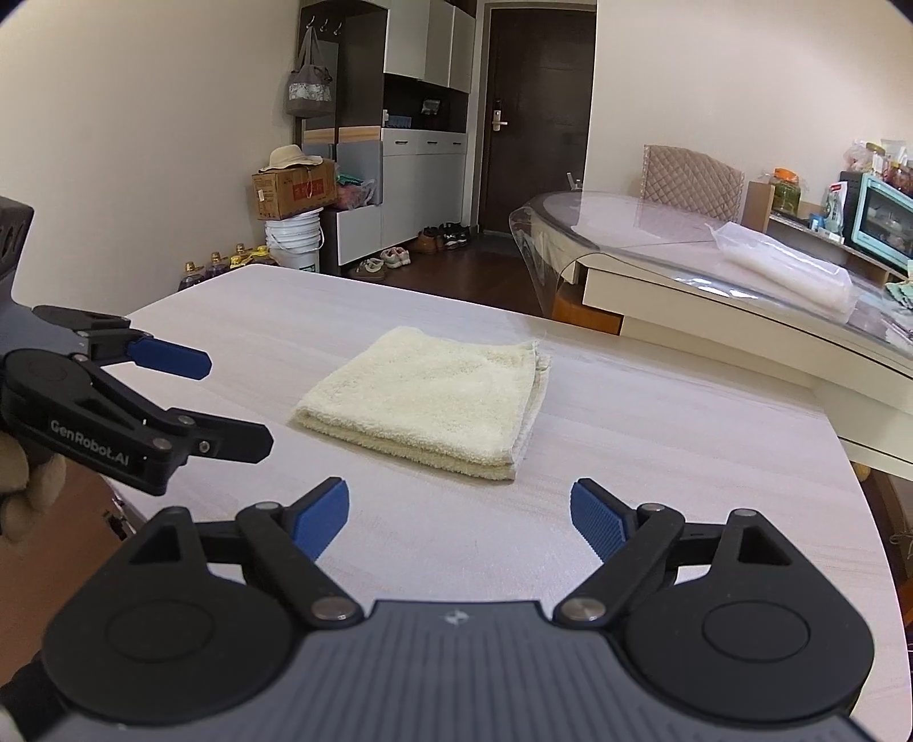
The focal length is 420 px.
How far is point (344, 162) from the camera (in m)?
2.20
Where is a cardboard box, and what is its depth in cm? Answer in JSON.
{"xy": [290, 192], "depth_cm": 174.7}
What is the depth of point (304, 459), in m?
0.24
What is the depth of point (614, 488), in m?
0.23
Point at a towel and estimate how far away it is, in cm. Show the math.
Pixel: (451, 405)
Edges: (338, 369), (535, 416)
Span in the image = √((535 - 338)² + (416 - 369)²) = 203 px
Real span ≈ 14.3 cm
Distance from the camera = focal length × real span / span in the image = 420 × 14.3 / 203 = 29.6 cm
